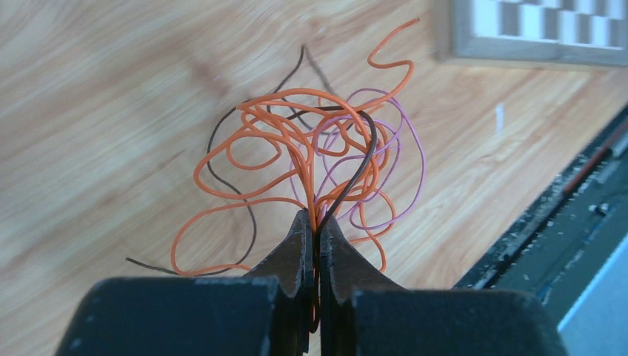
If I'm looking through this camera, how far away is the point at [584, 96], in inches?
Close to 15.4 in.
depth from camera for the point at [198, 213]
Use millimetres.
Around 222 mm.
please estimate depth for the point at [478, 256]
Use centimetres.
Estimated at 33.6 cm.
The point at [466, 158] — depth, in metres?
Around 0.319 m.
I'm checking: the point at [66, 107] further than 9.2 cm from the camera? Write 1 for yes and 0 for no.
1
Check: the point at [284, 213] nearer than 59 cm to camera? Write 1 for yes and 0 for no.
1
